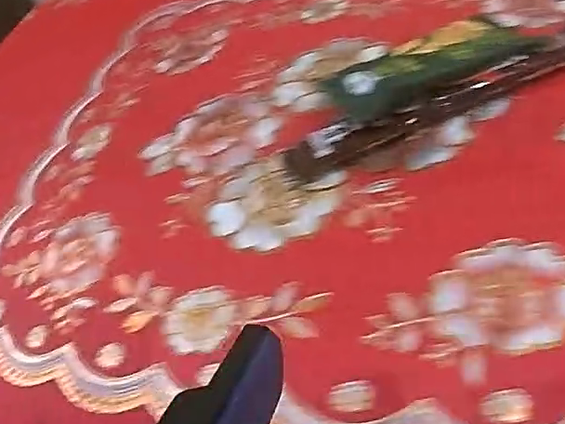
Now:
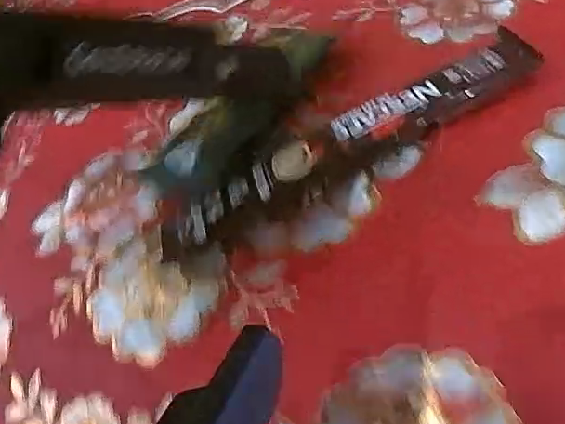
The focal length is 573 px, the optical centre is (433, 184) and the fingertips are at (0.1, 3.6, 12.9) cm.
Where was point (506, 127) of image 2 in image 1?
out of view
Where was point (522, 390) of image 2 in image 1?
out of view
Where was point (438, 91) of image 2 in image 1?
[520, 61]
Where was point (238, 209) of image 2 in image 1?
[355, 138]
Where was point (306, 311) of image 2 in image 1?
[417, 213]
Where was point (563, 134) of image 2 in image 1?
out of view
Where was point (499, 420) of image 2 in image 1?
out of view
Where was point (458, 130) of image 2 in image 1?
[537, 89]
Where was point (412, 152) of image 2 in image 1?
[500, 103]
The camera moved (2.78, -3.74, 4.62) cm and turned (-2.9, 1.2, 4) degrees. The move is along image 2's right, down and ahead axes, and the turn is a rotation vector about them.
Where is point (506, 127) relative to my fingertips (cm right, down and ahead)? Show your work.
In image 1: out of view, so can't triangulate
Estimated depth ≈ 19.0 cm
Right of the camera = (x − centre x) × depth ÷ focal length = (506 − 433) × 19.0 ÷ 573 = 2.4 cm
Down from the camera = (y − centre y) × depth ÷ focal length = (127 − 184) × 19.0 ÷ 573 = -1.9 cm
Offset = (right, down, depth) − fingertips = (2.4, -1.9, 19.0) − (0.1, 3.6, 12.9) = (2.3, -5.5, 6.1) cm
Between the fingers? no
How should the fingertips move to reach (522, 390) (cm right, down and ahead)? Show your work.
In image 1: out of view, so can't triangulate
Estimated depth ≈ 13.8 cm
Right of the camera ≈ 2.3 cm
Down from the camera ≈ 5.3 cm
Offset = (right, down, depth) − fingertips = (2.3, 5.3, 13.8) − (0.1, 3.6, 12.9) = (2.2, 1.7, 0.9) cm
Between the fingers? maybe
